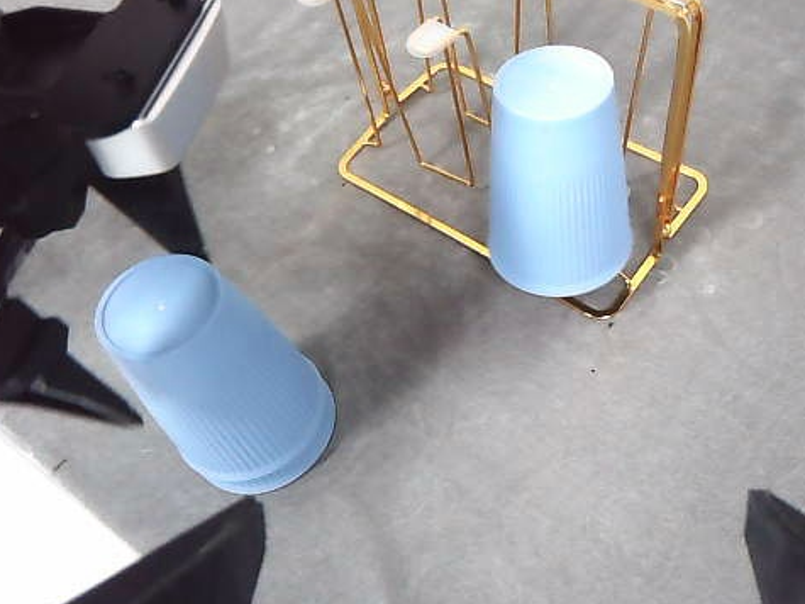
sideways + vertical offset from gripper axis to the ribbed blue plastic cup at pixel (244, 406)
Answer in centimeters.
12.4 centimeters to the left, then 9.1 centimeters down

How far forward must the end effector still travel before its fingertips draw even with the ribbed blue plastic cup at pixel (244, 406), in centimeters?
around 22.4 centimeters

